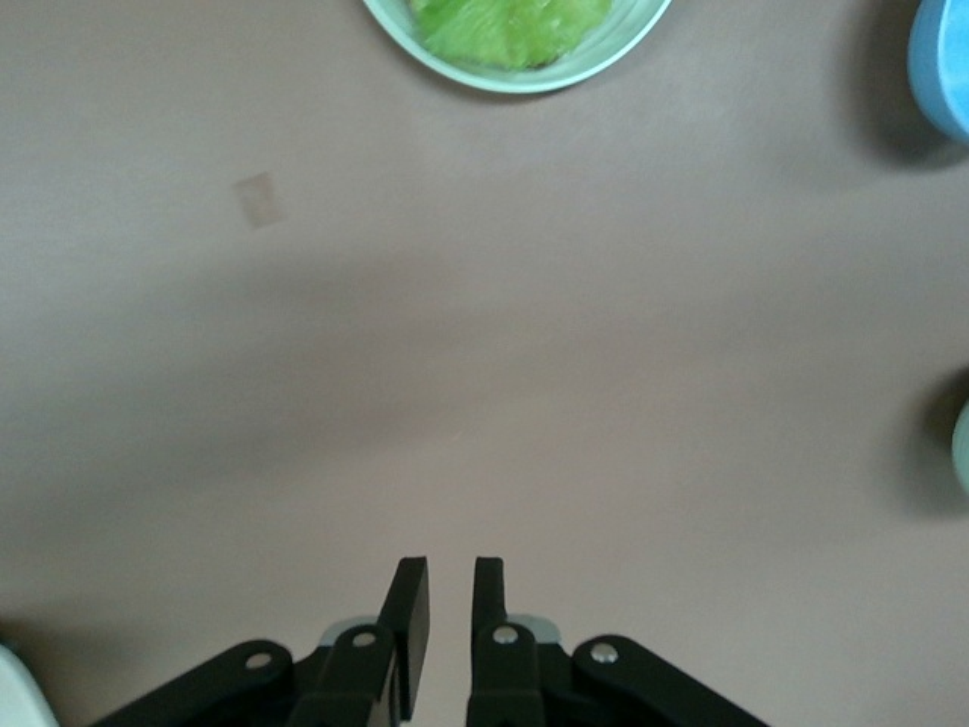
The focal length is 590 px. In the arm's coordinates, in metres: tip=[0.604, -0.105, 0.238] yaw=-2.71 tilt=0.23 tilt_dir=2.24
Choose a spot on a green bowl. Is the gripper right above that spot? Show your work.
Green bowl: at (610, 37)
Where the gripper would land: (452, 349)
Error right in the picture: about 0.098 m
Error up in the picture: about 0.186 m
Picture right, in the arm's axes = (cos(yaw), sin(yaw)) = (cos(-2.71), sin(-2.71)) = (-0.908, -0.418)
Picture up, in the arm's axes = (-sin(yaw), cos(yaw)) = (0.418, -0.908)
Move = error right * picture right + error up * picture up = 0.098 * (-0.908, -0.418) + 0.186 * (0.418, -0.908) = (-0.011, -0.210) m
Target = tip + move = (0.604, -0.105) + (-0.011, -0.210) = (0.593, -0.315) m
Distance to move = sqrt((-0.011)^2 + (-0.210)^2) = 0.210 m
Lined up (within 0.02 m)? 0.210 >= 0.02, so no
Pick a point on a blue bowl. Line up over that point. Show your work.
Blue bowl: at (940, 31)
Where the gripper would land: (452, 349)
Error right in the picture: about 0.270 m
Error up in the picture: about 0.180 m
Picture right, in the arm's axes = (cos(yaw), sin(yaw)) = (cos(-2.71), sin(-2.71)) = (-0.908, -0.418)
Picture up, in the arm's axes = (-sin(yaw), cos(yaw)) = (0.418, -0.908)
Move = error right * picture right + error up * picture up = 0.270 * (-0.908, -0.418) + 0.180 * (0.418, -0.908) = (-0.170, -0.276) m
Target = tip + move = (0.604, -0.105) + (-0.170, -0.276) = (0.434, -0.381) m
Distance to move = sqrt((-0.170)^2 + (-0.276)^2) = 0.324 m
Lined up before moving (within 0.02 m)? 0.324 >= 0.02, so no
